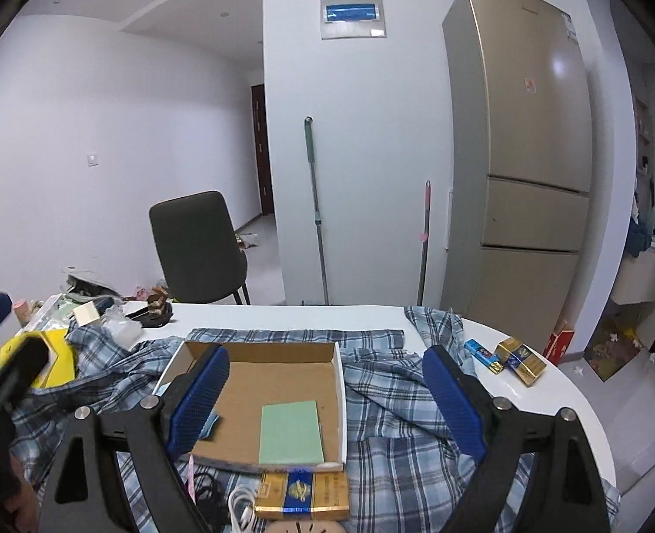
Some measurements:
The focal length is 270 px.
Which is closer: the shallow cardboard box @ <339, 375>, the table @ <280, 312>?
The shallow cardboard box.
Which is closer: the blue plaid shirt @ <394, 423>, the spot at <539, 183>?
The blue plaid shirt @ <394, 423>.
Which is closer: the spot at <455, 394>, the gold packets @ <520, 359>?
The spot at <455, 394>.
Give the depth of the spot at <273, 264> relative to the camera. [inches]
107.5 in.
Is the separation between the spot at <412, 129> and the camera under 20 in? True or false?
False.
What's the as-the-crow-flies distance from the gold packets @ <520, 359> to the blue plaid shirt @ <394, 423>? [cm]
21.6 cm.
